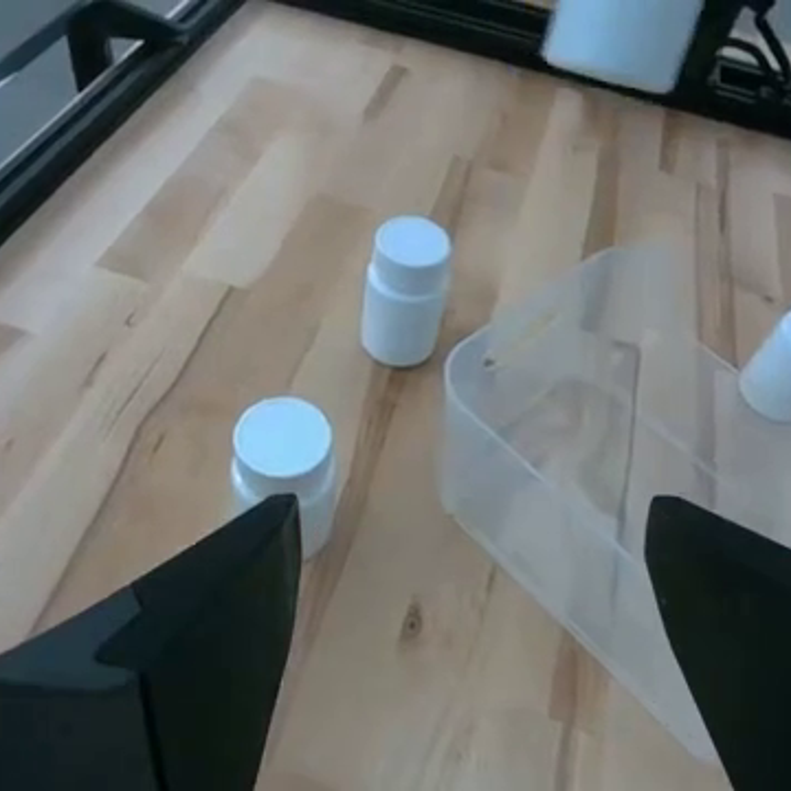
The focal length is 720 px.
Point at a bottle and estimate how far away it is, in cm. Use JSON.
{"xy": [409, 271], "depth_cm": 33.9}
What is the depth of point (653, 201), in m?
0.524
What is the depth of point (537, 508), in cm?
30.6
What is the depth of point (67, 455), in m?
0.334
